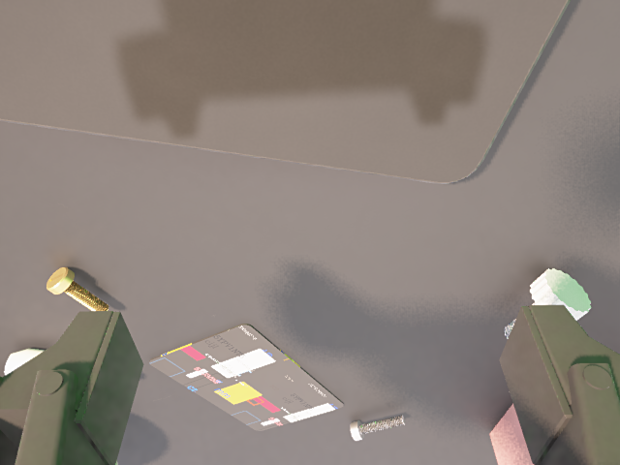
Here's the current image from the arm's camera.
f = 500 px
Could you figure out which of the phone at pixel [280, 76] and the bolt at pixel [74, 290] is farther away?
The bolt

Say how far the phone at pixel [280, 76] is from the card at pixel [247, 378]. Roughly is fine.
156 mm

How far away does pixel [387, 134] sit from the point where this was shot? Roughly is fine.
131 mm

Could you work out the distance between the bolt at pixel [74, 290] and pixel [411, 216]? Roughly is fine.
119 mm

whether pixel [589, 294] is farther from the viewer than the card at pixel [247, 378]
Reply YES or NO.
NO

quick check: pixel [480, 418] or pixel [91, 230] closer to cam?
Pixel [91, 230]

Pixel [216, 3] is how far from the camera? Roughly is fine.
106 mm

